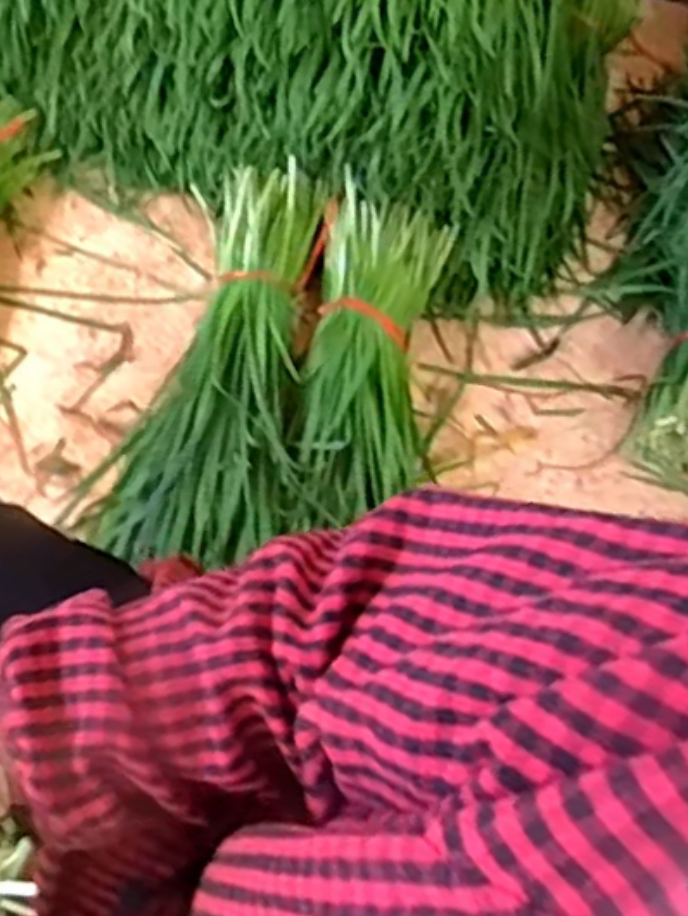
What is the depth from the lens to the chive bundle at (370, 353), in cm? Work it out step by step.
Edges: (350, 179), (314, 529)
True size across the view ≈ 35.0 cm
Apparent size = √((350 - 314)² + (529 - 179)²) = 352 px
Focal length ≈ 980 px
Distance = focal length × true size / apparent size = 980 × 35.0 / 352 = 97.4 cm
